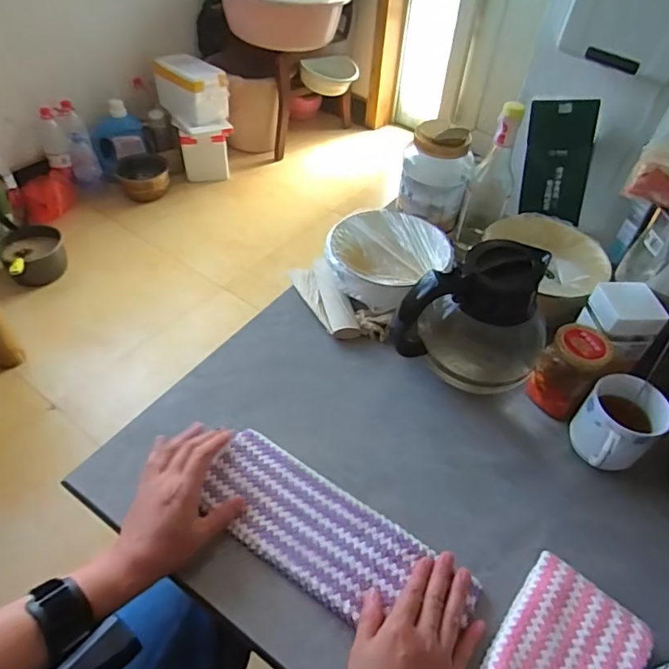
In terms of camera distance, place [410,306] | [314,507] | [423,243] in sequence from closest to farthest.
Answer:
1. [314,507]
2. [410,306]
3. [423,243]

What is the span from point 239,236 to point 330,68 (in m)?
0.818

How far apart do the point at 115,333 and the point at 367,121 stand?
155.0 centimetres

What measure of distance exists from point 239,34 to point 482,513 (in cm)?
190.9

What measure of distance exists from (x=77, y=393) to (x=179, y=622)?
93.2 cm

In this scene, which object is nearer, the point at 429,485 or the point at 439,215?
the point at 429,485

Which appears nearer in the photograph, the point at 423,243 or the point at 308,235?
the point at 423,243

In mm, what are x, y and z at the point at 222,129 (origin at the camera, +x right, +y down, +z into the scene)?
(-407, -744, 1838)

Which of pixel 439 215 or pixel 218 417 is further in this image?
pixel 439 215

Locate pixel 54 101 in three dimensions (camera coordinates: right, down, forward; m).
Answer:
(-0.929, -0.774, 1.698)

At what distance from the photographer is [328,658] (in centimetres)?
45.1

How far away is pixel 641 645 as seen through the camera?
0.431 meters

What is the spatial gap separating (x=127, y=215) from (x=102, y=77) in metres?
0.482

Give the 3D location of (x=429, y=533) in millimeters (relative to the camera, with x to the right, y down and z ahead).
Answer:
(99, 206, 528)

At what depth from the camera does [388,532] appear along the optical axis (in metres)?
0.512

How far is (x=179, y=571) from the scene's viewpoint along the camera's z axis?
0.494 metres

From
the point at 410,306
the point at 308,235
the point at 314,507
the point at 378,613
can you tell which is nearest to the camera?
the point at 378,613

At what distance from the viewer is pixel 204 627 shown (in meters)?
0.574

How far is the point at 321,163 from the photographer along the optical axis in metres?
2.119

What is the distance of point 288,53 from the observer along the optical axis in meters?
1.884

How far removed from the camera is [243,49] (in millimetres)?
1869

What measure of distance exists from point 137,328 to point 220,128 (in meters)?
0.833

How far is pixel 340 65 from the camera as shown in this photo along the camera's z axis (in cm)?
202.4
